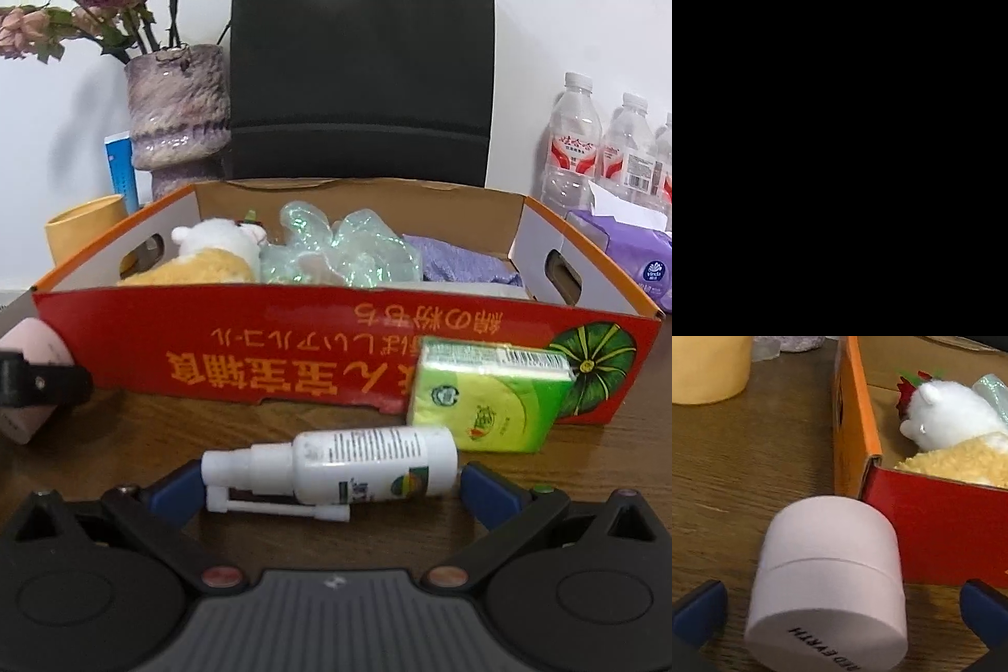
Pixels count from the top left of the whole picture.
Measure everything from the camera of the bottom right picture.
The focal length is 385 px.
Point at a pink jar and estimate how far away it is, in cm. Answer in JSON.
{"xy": [830, 585], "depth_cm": 10.6}
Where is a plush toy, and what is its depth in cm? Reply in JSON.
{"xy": [967, 437], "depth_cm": 21.2}
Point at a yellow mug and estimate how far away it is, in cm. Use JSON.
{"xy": [694, 341], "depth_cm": 23.6}
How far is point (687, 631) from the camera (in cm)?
10.4
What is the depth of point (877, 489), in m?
0.140
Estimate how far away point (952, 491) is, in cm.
14.1
